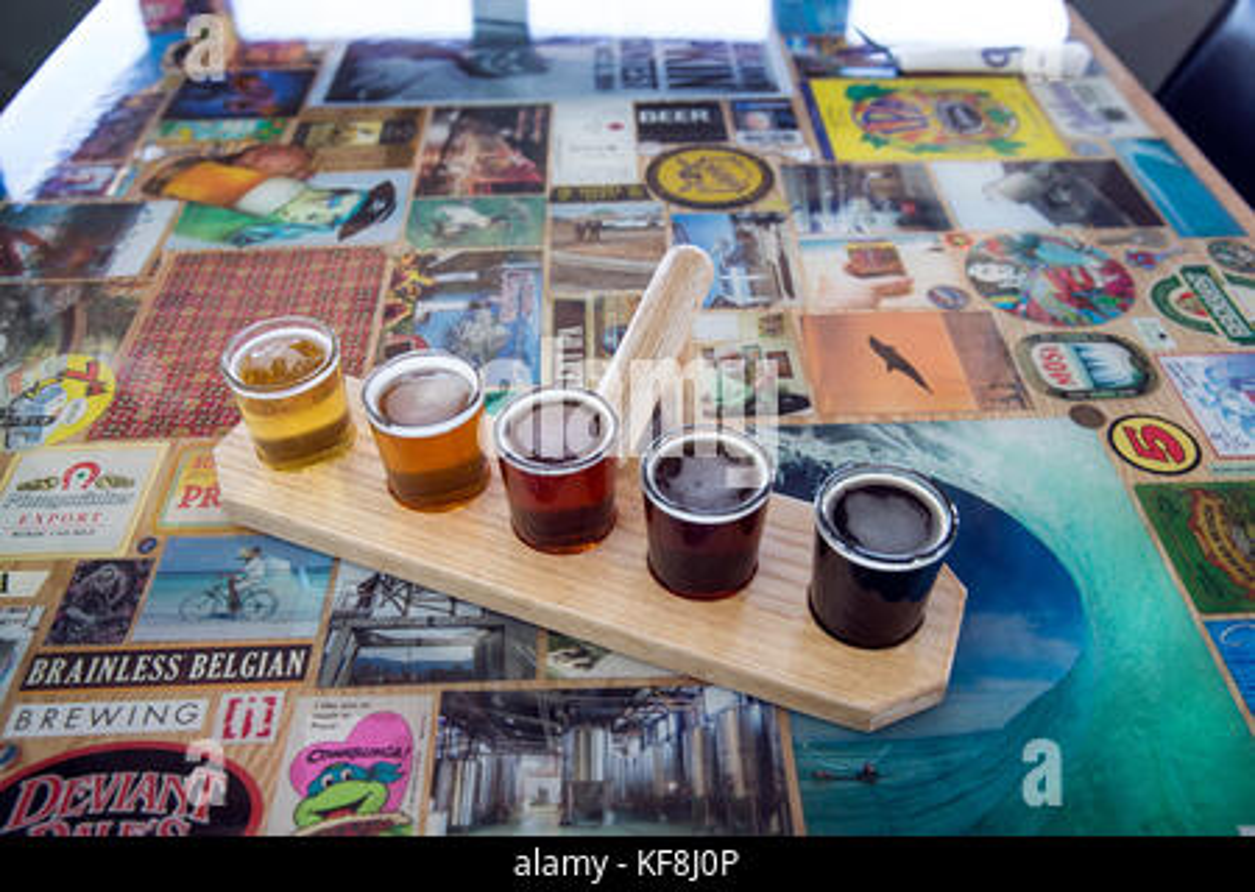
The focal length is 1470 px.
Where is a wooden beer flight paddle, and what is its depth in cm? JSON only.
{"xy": [612, 570], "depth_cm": 71.7}
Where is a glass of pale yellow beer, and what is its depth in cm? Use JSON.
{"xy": [291, 391], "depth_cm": 73.3}
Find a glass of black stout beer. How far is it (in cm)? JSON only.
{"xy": [877, 553], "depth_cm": 64.0}
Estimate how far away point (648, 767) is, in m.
0.67
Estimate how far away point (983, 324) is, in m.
0.89
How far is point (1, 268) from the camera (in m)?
0.94
